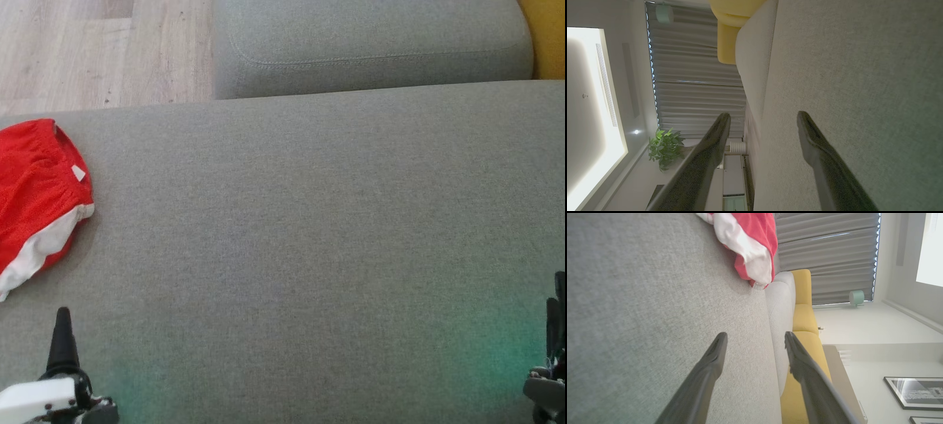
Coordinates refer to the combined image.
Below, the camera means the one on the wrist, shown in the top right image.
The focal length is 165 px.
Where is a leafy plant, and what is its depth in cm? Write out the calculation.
Position in the image: (666, 147)
Edge pixels: (665, 131), (665, 170)
Span in pixels = 170 - 131 = 39 px
Real span: about 77.6 cm
Depth = focal length * real span / span in pixels = 165 * 77.6 / 39 = 328.3 cm
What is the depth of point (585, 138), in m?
2.233
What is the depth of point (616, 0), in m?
2.692
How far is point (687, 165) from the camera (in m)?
0.068
